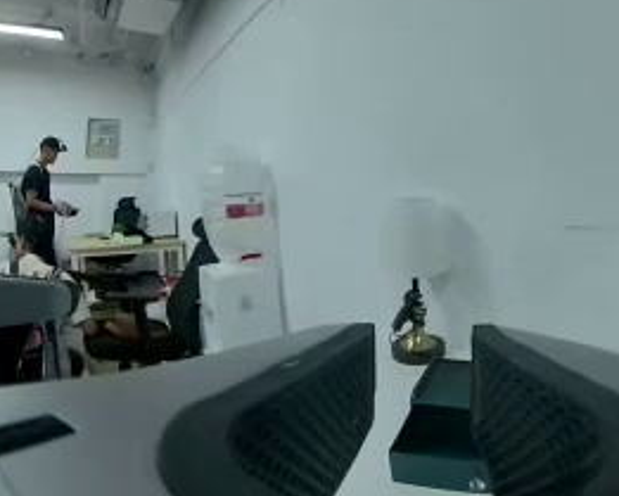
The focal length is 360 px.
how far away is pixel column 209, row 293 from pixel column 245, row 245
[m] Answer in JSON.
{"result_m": 0.26}
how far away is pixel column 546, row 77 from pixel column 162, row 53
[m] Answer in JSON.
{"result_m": 5.60}
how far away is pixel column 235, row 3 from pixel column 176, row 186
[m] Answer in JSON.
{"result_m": 2.23}
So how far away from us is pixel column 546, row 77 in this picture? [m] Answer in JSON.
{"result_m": 0.55}
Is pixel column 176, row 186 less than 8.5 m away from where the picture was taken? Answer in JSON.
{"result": true}
